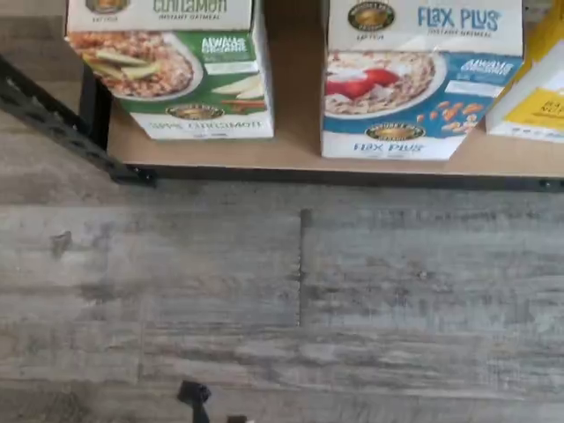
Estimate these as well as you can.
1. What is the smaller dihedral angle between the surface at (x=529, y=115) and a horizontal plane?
about 88°
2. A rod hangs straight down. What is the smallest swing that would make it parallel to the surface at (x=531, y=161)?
about 84°
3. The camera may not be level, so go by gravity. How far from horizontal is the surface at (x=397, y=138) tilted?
about 84°
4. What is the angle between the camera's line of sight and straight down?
about 10°
